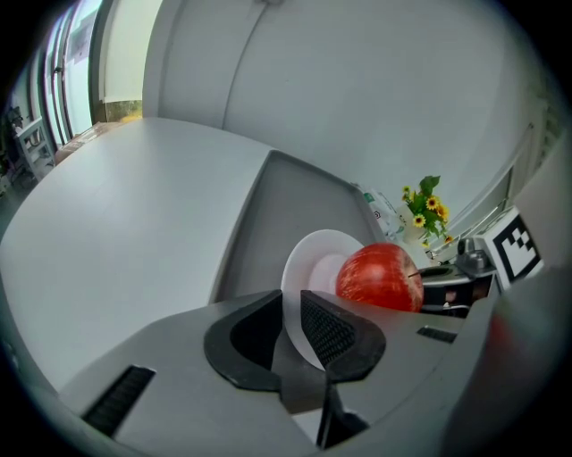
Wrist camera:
**Question:** If I'm looking through this camera, how far away is the point at (314, 104)? Report lengths in mm.
**Answer:** approx. 347 mm

**Question:** Determine the additional camera distance of the point at (268, 206) over the point at (312, 296). Report lengths in mm.
**Answer:** approx. 75 mm

**Question:** farther from camera: the point at (369, 126) than the point at (166, 214)? Return a boolean.
**Answer:** true

**Question:** need distance the point at (268, 206) to the point at (369, 126)
Report lengths in mm.
**Answer:** approx. 522 mm

**Question:** What's the distance between the point at (166, 214) and the point at (214, 265)? Report lengths in mm.
**Answer:** approx. 88 mm

**Question:** How much distance separates the camera from the point at (188, 288)? Report lengths in mm.
**Answer:** approx. 94 mm

**Question:** please estimate depth for the point at (214, 265)
Report lengths in mm.
**Answer:** approx. 117 mm

